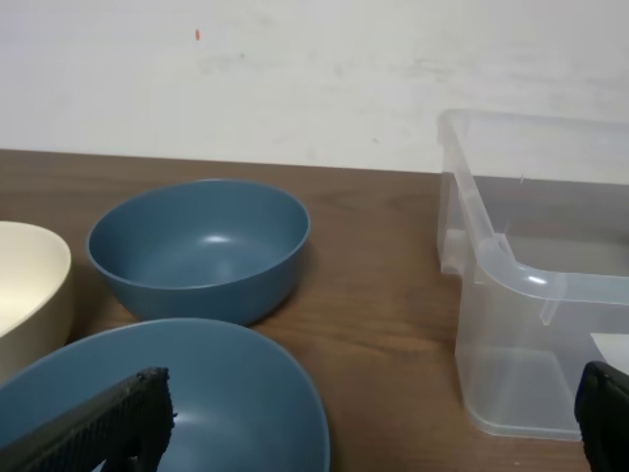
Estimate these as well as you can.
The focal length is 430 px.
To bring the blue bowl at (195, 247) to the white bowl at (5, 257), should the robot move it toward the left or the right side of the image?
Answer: left
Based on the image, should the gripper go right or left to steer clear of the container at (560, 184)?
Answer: left
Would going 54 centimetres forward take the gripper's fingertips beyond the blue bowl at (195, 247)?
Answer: yes
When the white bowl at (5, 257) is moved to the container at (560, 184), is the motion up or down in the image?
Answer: up
